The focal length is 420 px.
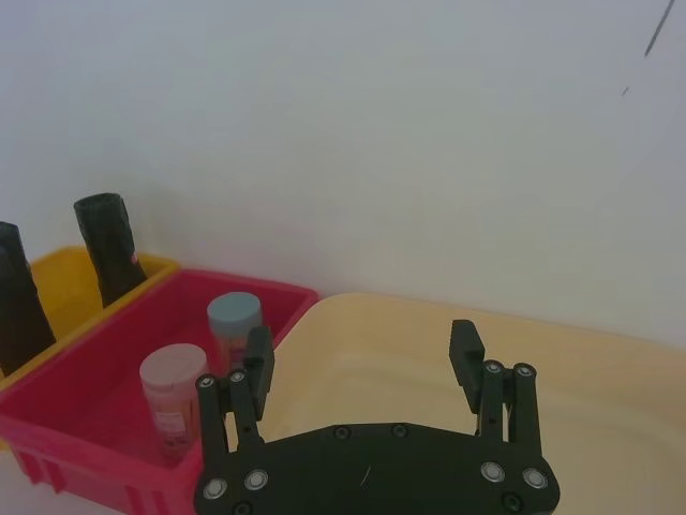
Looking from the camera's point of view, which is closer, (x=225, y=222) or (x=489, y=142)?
(x=489, y=142)

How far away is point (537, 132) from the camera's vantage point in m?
0.322

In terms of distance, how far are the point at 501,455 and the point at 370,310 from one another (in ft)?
1.063

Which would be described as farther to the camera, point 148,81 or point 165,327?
point 165,327

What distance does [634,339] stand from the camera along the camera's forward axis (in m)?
0.357

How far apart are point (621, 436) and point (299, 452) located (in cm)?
36.4

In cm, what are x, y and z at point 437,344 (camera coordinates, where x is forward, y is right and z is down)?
(42.4, 9.3, 8.8)

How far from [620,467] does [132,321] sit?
45.6 cm

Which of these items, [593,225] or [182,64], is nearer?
[593,225]

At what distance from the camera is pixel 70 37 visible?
434 mm

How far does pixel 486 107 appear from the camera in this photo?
32.9 centimetres

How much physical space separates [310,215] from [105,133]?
260mm

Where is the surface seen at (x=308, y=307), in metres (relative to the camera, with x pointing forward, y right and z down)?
(0.425, -0.037, 0.050)

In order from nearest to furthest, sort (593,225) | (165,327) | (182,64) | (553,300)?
(593,225), (553,300), (182,64), (165,327)

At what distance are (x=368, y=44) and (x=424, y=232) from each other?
0.169 m

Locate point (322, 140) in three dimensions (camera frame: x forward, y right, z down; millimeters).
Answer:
(394, -22, -110)

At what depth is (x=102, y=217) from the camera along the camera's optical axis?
0.425 m

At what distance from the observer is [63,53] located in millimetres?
445

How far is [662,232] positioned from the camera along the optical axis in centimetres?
31.7

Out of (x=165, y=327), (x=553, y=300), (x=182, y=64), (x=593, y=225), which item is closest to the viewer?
(x=593, y=225)

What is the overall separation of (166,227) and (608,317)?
0.475 meters

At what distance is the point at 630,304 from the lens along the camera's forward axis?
0.351 m

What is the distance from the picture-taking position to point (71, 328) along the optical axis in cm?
49.6
